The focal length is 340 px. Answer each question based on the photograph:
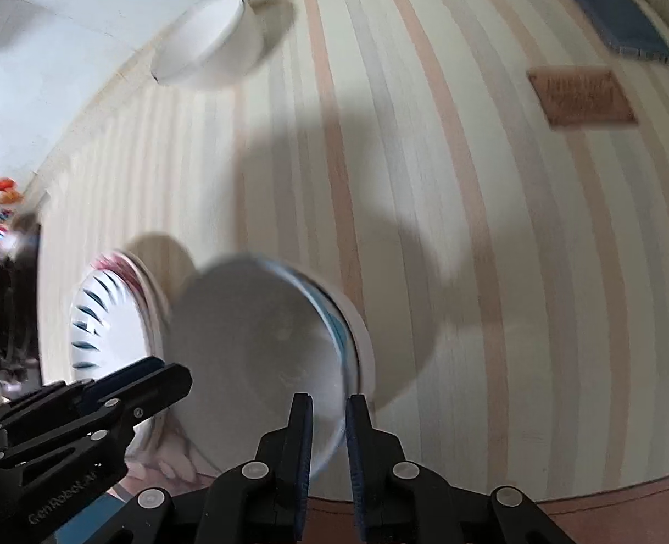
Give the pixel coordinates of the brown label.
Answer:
[582,97]

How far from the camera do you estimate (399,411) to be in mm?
212

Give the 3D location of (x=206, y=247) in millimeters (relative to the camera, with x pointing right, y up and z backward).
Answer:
(-116, 24, -293)

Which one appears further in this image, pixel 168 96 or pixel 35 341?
pixel 35 341

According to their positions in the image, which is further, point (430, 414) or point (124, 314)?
point (124, 314)

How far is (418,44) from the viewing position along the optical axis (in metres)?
0.23

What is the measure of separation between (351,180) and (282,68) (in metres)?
0.14

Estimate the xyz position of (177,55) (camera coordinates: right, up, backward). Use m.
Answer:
(-0.162, 0.238, -0.280)

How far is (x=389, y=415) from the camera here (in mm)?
215

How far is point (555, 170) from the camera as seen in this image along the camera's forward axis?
0.18 metres

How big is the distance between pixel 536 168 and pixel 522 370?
0.13 metres

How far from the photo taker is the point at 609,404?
0.15 metres

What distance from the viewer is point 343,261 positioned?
0.782 ft

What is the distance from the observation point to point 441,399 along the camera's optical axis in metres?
0.20

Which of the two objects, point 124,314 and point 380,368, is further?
point 124,314

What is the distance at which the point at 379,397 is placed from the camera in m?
0.22

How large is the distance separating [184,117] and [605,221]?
40.2cm

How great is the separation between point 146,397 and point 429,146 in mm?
229
